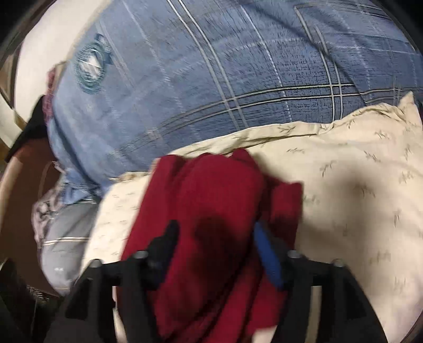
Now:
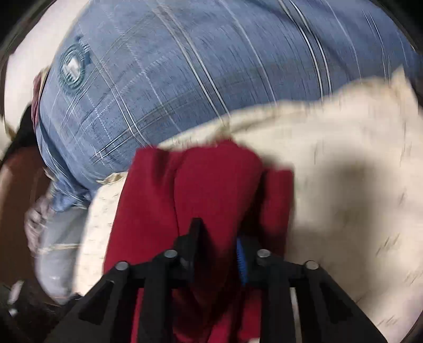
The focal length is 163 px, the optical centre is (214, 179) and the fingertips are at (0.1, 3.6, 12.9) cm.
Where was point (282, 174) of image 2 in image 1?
[292, 188]
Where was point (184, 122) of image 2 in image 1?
[204, 132]
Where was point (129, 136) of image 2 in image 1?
[148, 139]
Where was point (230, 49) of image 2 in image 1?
[254, 67]
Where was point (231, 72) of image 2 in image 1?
[252, 90]
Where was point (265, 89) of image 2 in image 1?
[283, 110]
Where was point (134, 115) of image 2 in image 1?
[154, 120]
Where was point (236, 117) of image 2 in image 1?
[253, 132]
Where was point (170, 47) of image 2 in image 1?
[195, 57]
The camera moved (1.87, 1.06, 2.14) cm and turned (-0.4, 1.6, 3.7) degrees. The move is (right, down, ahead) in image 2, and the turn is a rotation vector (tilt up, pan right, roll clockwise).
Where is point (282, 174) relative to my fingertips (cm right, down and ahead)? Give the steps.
In image 1: (292, 188)
Lens distortion: too large to triangulate
Depth ~ 14.6 cm
Right of the camera ~ 6.5 cm
Down from the camera ~ -0.5 cm
Offset = (right, down, depth) - fingertips = (6.5, -0.5, 14.6) - (0.1, 3.6, 12.9) = (6.4, -4.1, 1.7) cm
Between the fingers? no
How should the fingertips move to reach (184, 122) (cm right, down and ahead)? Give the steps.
In image 1: (204, 132)
Lens distortion: too large to triangulate
Depth ~ 25.6 cm
Right of the camera ~ -5.0 cm
Down from the camera ~ -9.6 cm
Offset = (right, down, depth) - fingertips = (-5.0, -9.6, 25.6) - (0.1, 3.6, 12.9) = (-5.1, -13.2, 12.7) cm
Between the fingers? no
